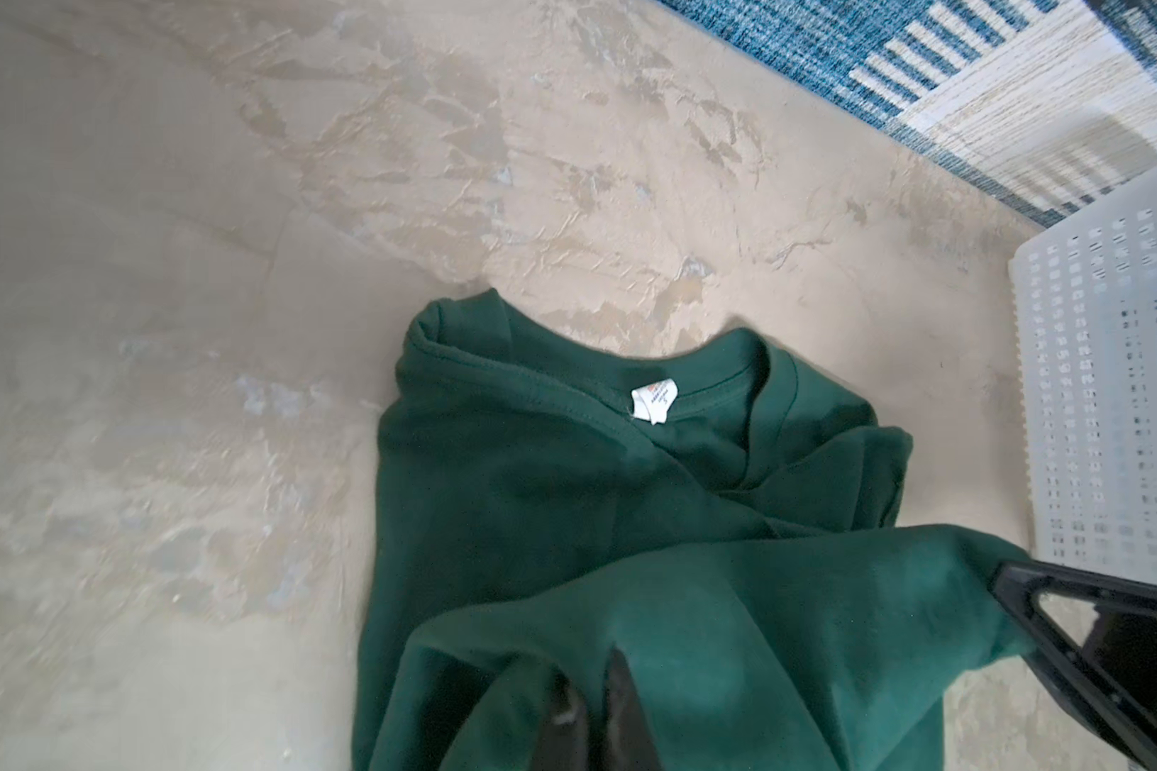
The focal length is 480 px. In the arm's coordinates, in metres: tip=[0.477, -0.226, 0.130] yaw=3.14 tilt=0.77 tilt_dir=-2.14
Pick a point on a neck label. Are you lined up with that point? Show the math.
Neck label: at (652, 400)
Where the gripper would land if lowered vertically: (471, 586)
Offset right in the image: about 0.086 m
Offset up in the image: about 0.072 m
Image right, in the arm's axes = (cos(yaw), sin(yaw)) = (cos(3.14), sin(3.14)) = (-1.000, 0.002)
Image up, in the arm's axes = (-sin(yaw), cos(yaw)) = (-0.002, -1.000)
Move = offset right * image right + offset up * image up = 0.086 * (-1.000, 0.002) + 0.072 * (-0.002, -1.000) = (-0.086, -0.072) m
New position = tip + move = (0.477, -0.226) + (-0.086, -0.072) = (0.391, -0.298) m
Length of the move = sqrt((-0.086)^2 + (-0.072)^2) = 0.112 m
Lined up (within 0.02 m)? 0.112 >= 0.02, so no
